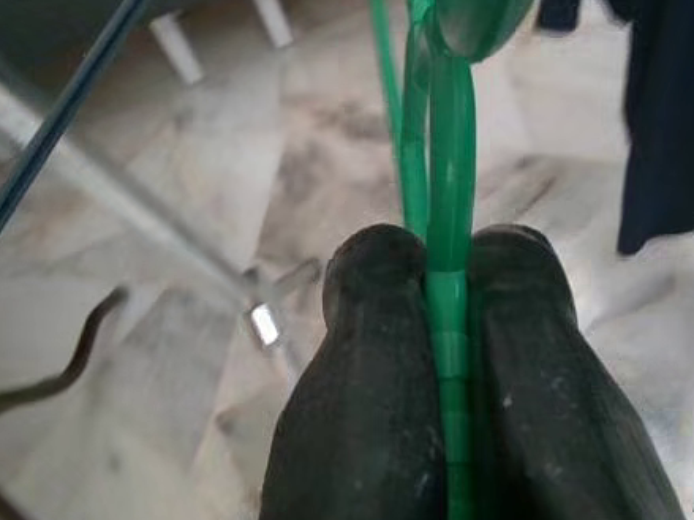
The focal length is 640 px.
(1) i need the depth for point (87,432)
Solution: 911 mm
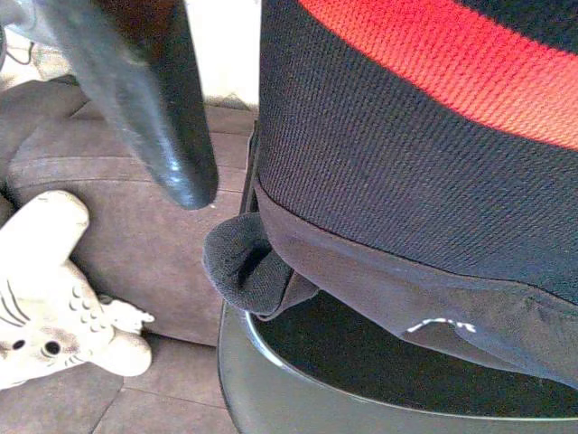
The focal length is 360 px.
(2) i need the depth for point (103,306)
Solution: 697 mm
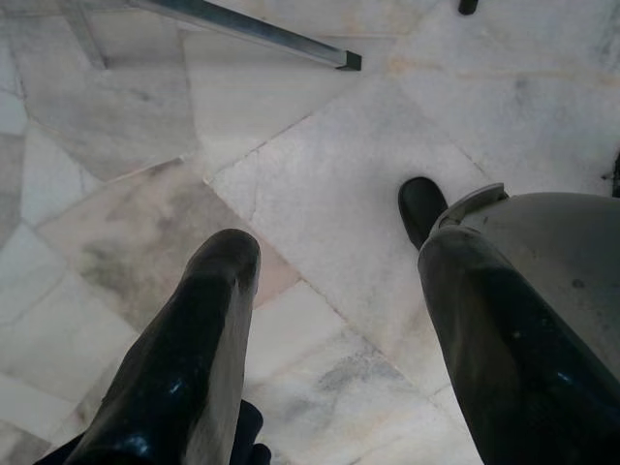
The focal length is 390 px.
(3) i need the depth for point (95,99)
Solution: 631 mm
